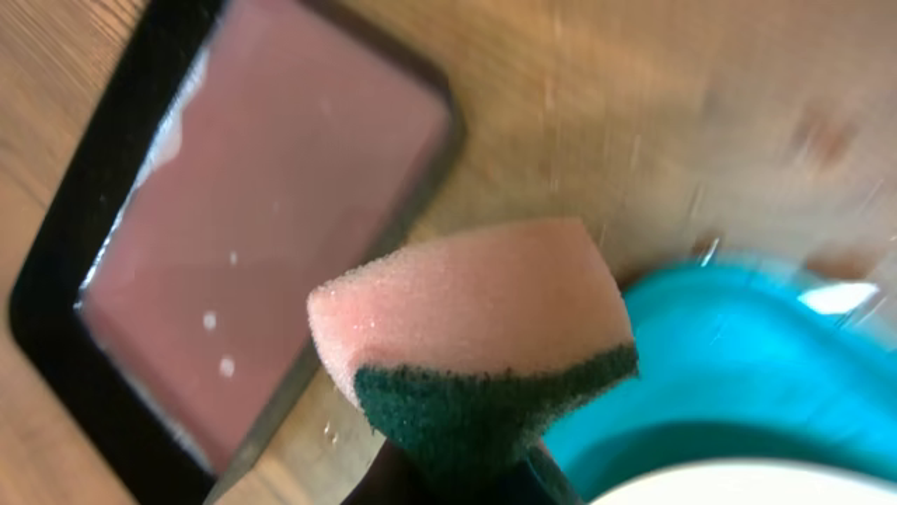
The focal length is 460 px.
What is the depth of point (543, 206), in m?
0.209
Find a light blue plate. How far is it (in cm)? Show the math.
Pixel: (764, 383)
Edge pixels: (713, 265), (724, 455)
Span in pixels = sqrt((724 - 713)**2 + (455 - 265)**2) = 190 px
True span ~ 7.6 cm
Distance = focal length * true span / span in pixels = 460 * 7.6 / 190 = 18.4 cm
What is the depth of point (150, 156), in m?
0.283
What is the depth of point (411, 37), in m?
0.232
